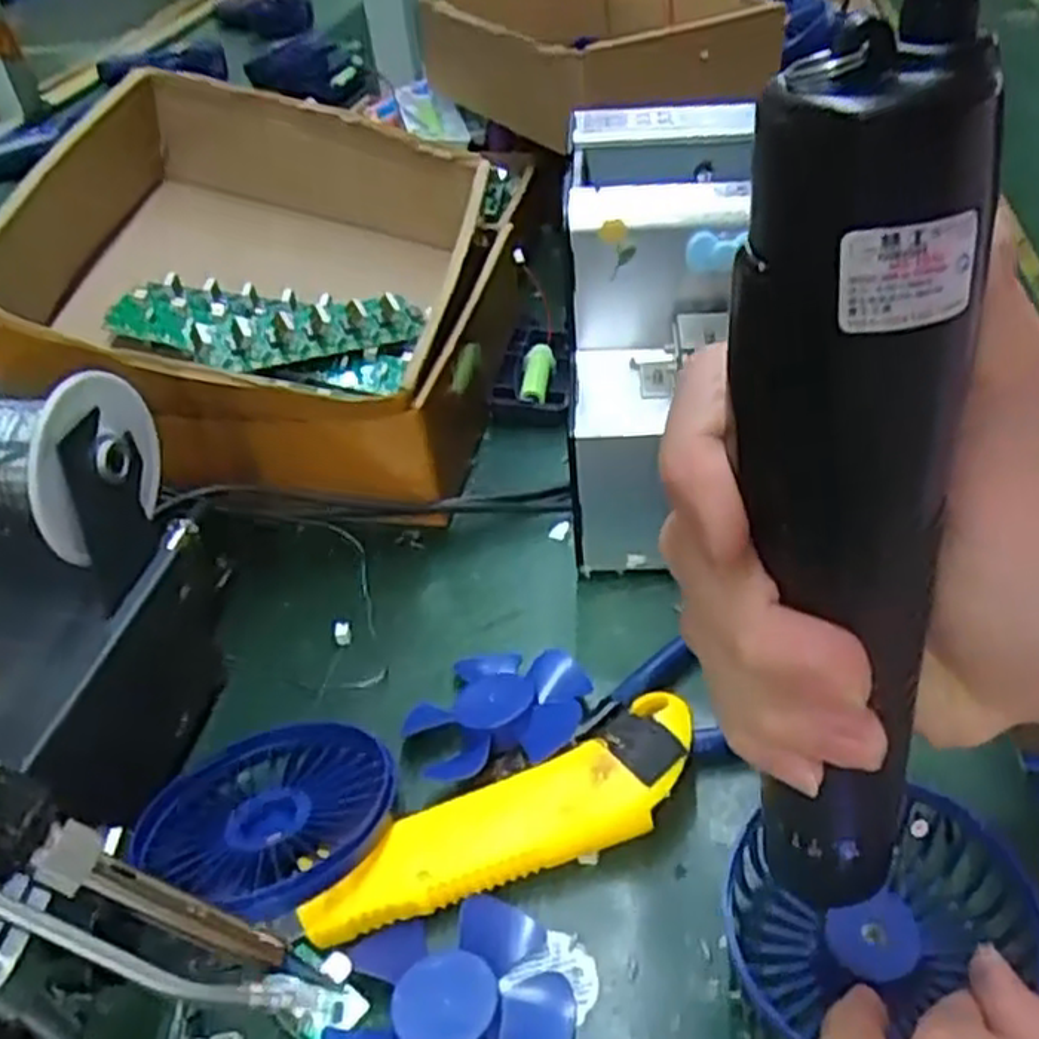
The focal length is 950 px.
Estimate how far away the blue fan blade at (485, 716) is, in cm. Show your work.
Edges: (402, 736), (593, 686)
Real size across the line of sight ~ 7.5 cm
Size in pixels = sqrt((593 - 402)**2 + (736 - 686)**2) = 197 px
Distance from the camera = focal length * real size / size in pixels = 950 * 7.5 / 197 = 36.2 cm
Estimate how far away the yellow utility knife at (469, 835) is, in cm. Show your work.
Edges: (302, 937), (692, 741)
Real size across the line of sight ~ 14.5 cm
Size in pixels = sqrt((692 - 302)**2 + (937 - 741)**2) = 436 px
Distance from the camera = focal length * real size / size in pixels = 950 * 14.5 / 436 = 31.6 cm
